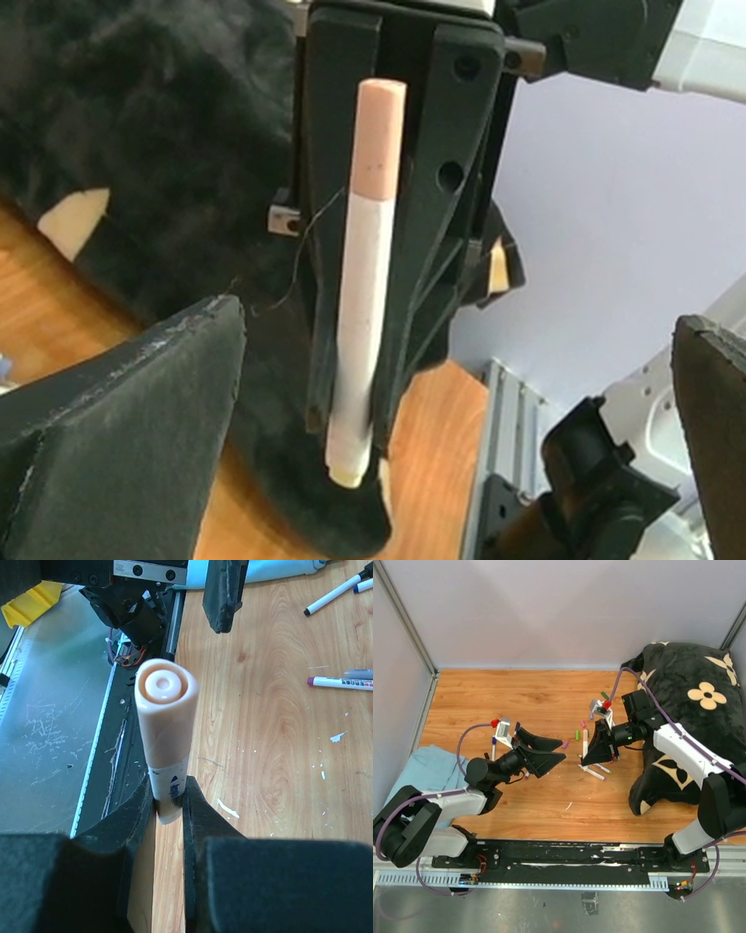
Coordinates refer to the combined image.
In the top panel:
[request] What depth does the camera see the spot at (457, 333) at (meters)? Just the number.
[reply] 0.843
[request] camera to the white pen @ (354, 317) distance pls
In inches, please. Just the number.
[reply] 8.3
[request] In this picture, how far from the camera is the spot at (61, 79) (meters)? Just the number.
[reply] 0.467
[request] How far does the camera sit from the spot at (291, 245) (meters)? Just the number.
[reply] 0.452
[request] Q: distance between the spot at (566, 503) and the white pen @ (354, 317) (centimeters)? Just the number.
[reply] 33.7
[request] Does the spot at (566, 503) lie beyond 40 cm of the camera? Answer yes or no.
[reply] yes
